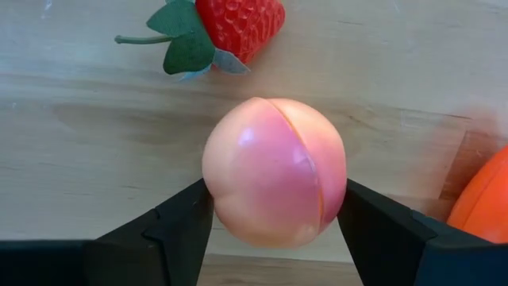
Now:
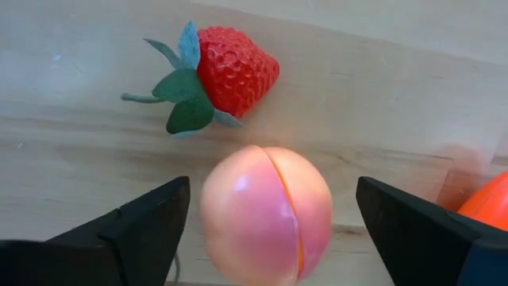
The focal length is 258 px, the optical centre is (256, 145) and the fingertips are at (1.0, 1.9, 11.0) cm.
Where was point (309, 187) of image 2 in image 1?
[321, 133]
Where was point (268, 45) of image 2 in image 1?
out of view
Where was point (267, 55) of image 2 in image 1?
out of view
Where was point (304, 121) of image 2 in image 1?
[312, 76]
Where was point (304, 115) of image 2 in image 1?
[312, 68]
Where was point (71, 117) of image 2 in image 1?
[67, 73]
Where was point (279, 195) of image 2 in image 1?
[290, 141]
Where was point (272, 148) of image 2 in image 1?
[278, 99]
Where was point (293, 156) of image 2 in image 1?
[301, 106]
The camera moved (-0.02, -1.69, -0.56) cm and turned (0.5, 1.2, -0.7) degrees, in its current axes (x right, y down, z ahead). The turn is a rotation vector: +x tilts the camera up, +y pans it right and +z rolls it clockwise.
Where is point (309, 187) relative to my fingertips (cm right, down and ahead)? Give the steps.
In image 1: (321, 133)
Lens distortion: small
Without the rotation = (321, 133) rotated by (-0.5, -1.2, 0.7) degrees = (315, 136)
Shift in y = 136 - 187 = -51 px
Pixels from centre = 136 - 145 = -9 px
Depth = (focal length * move down - pixels from centre * move ahead) / shift = (258 * (-1.69) - (-9) * (-0.56)) / (-51) = (-436.02 - 5.04) / (-51) = -441.06 / (-51) = 8.6 cm
Right of the camera = (x - centre x) * depth / focal length = (309 - 256) * 8.6 / 258 = 1.8 cm
Down from the camera = (y - centre y) * depth / focal length = (187 - 145) * 8.6 / 258 = 1.4 cm
From the fingertips = (right, down, depth) - fingertips = (1.8, 1.4, 8.6) - (1.0, 1.9, 11.0) = (0.8, -0.5, -2.4) cm
Between the fingers? maybe
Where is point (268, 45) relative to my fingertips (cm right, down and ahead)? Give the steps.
In image 1: out of view, so can't triangulate
Depth by eye: about 10.3 cm
Right of the camera = (x - centre x) * depth / focal length = (268 - 256) * 10.3 / 258 = 0.5 cm
Down from the camera = (y - centre y) * depth / focal length = (45 - 145) * 10.3 / 258 = -4.0 cm
From the fingertips = (right, down, depth) - fingertips = (0.5, -4.0, 10.3) - (1.0, 1.9, 11.0) = (-0.5, -5.9, -0.7) cm
Between the fingers? no
